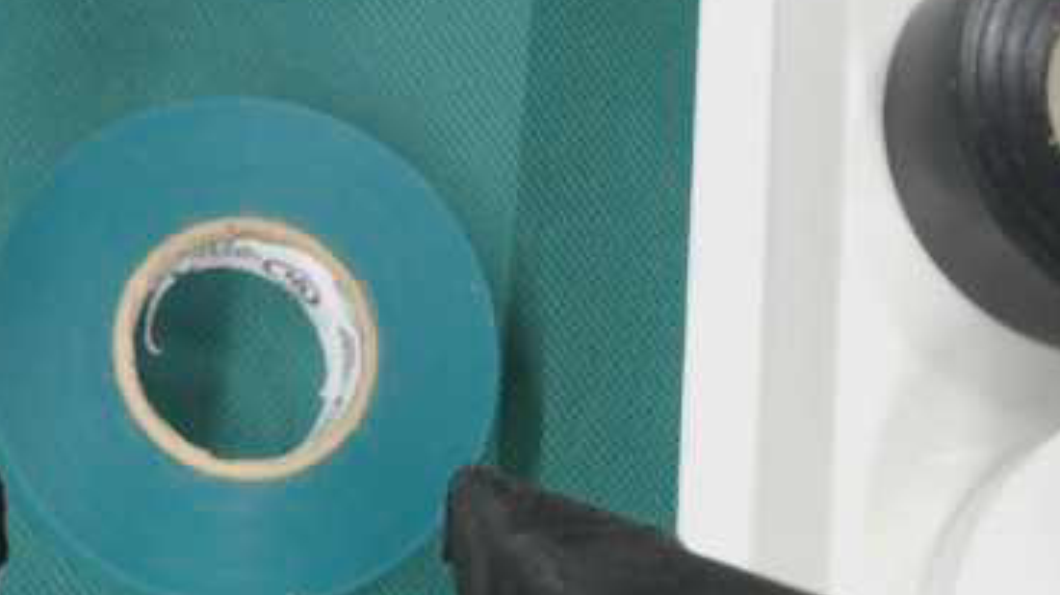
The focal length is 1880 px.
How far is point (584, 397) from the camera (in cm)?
28.4
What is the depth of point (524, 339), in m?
0.283
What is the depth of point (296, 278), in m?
0.270
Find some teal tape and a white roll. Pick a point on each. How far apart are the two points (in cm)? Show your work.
Teal tape: pixel (200, 535), depth ~ 25.1 cm
White roll: pixel (1052, 547), depth ~ 26.4 cm
Gap across the image ~ 11.9 cm
Depth gap = 26.4 - 25.1 = 1.3 cm
Distance = sqrt(gap across the image**2 + depth gap**2) = sqrt(11.9**2 + 1.3**2) = 12.0 cm
